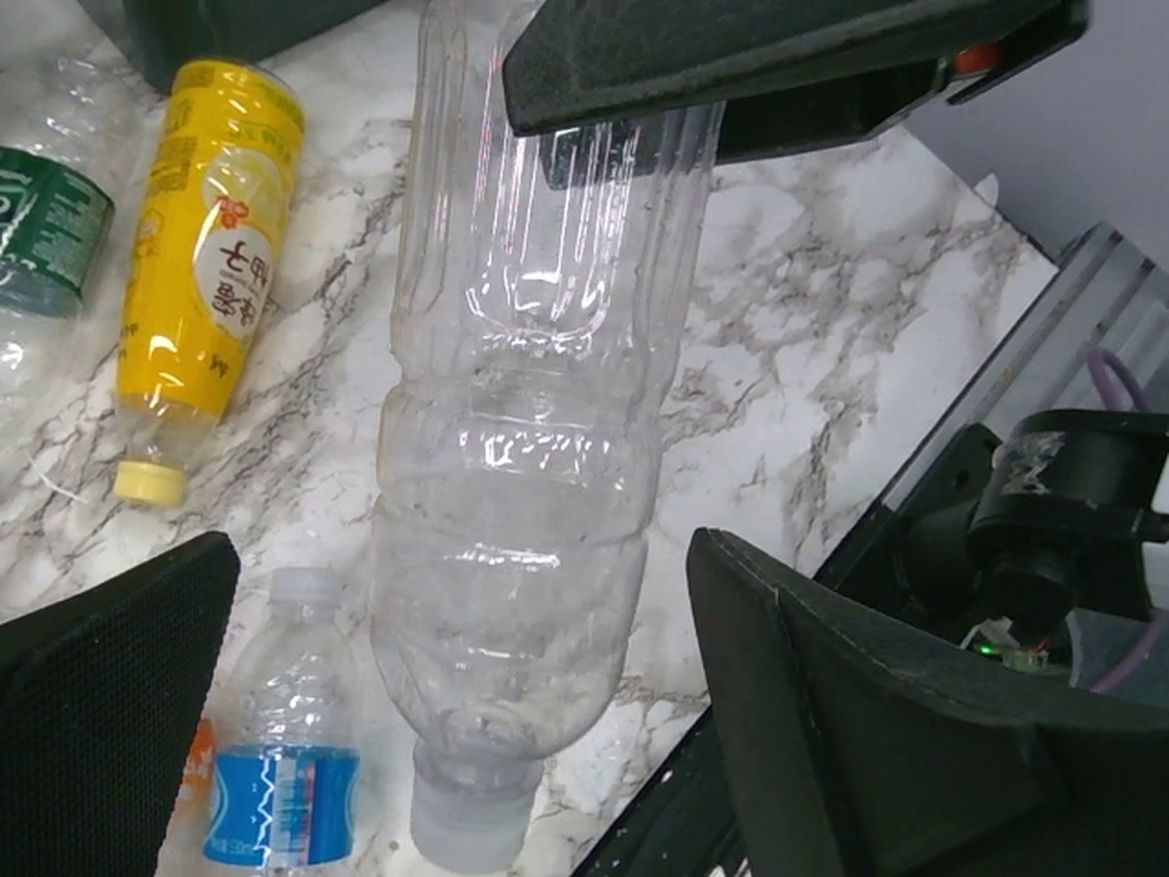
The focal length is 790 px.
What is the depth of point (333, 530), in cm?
40.0
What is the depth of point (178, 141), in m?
0.374
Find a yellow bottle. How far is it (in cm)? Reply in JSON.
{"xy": [231, 145], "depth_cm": 37.5}
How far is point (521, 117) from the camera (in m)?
0.130
